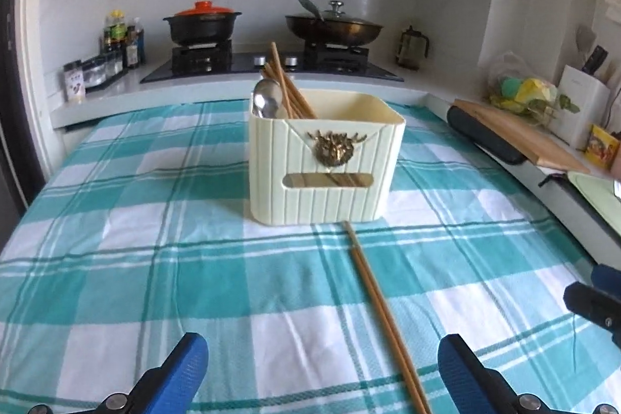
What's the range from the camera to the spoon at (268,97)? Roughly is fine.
13 inches
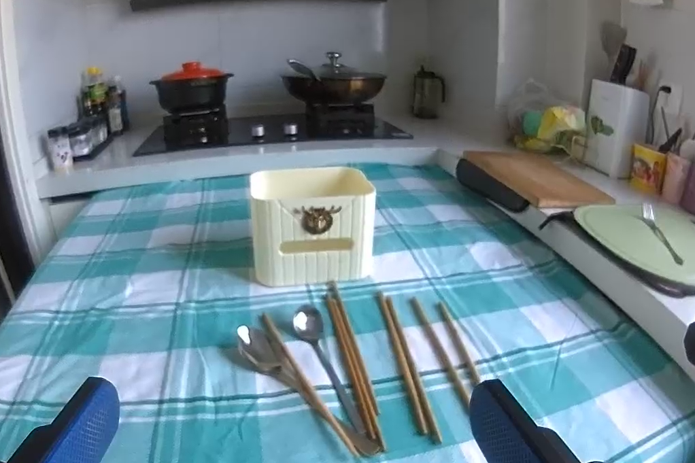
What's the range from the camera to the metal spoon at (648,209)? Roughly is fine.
22 inches
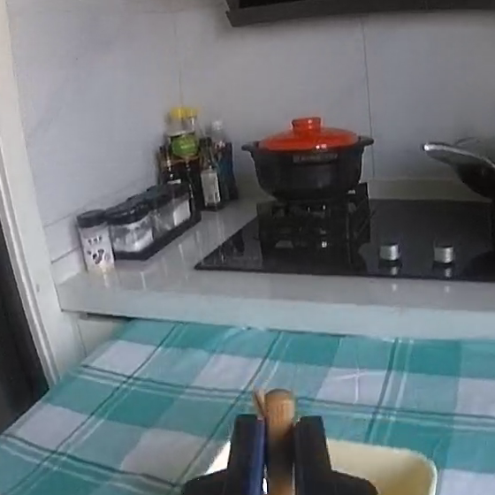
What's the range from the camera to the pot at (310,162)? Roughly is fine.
37 inches
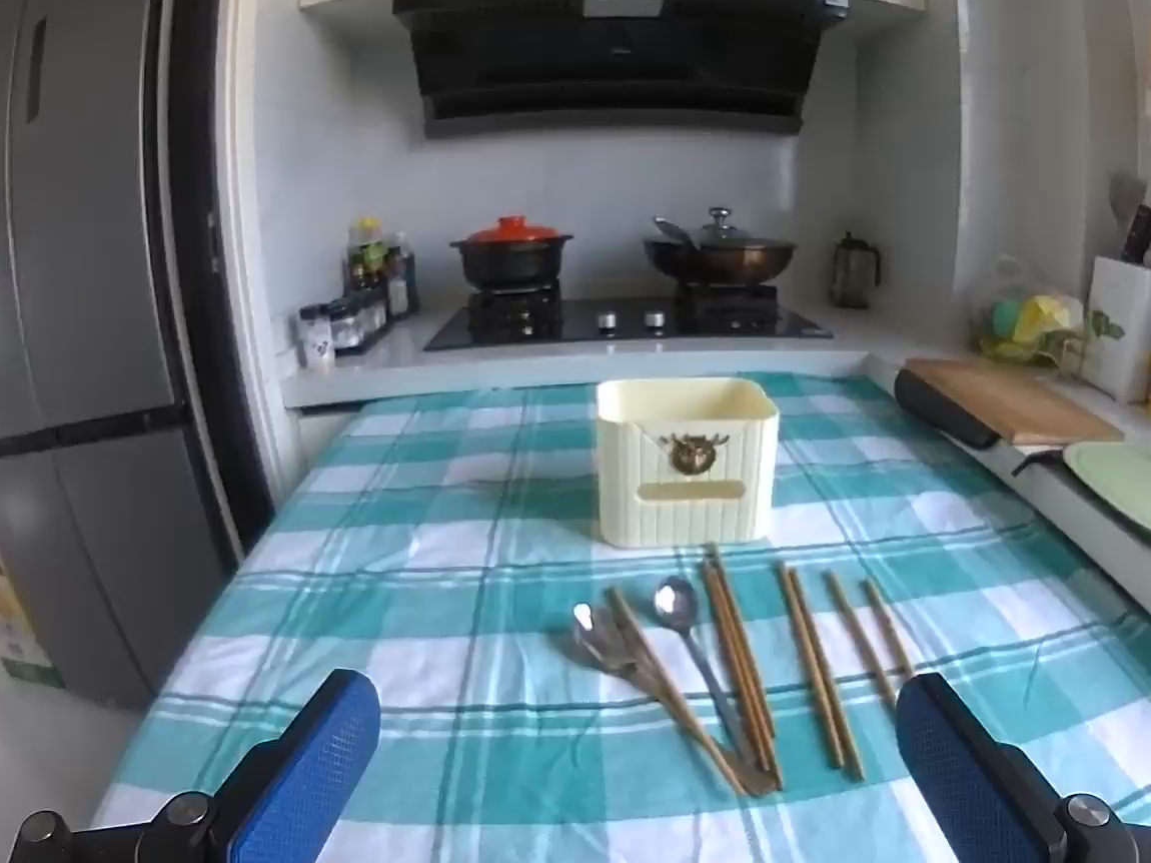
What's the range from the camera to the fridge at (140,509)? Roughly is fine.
36 inches
